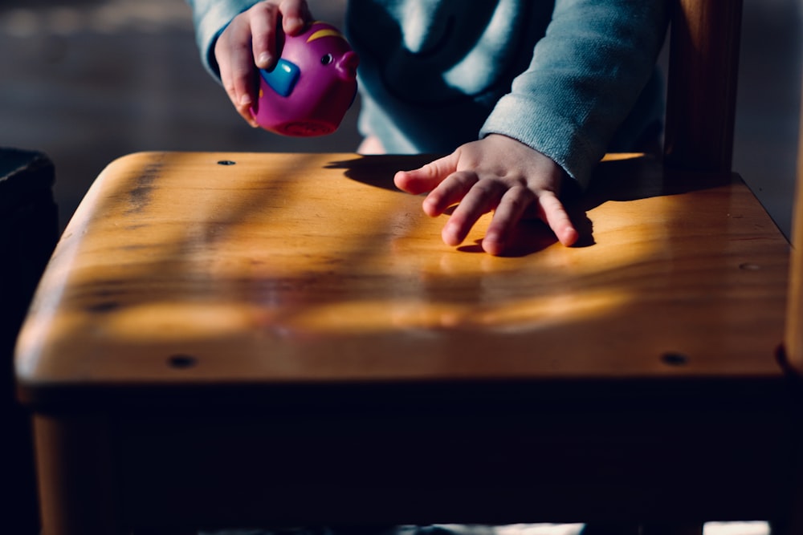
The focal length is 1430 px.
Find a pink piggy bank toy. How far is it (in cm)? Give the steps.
Pixel: (308, 84)
Opposite edges: (276, 132), (340, 34)
Size in pixels = √((340 - 276)² + (132 - 34)²) = 117 px
Actual size ≈ 6.6 cm
Depth = focal length × actual size / size in pixels = 1430 × 6.6 / 117 = 80.7 cm
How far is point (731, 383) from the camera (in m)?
0.57
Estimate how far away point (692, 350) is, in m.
0.58
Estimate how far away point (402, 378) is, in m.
0.57
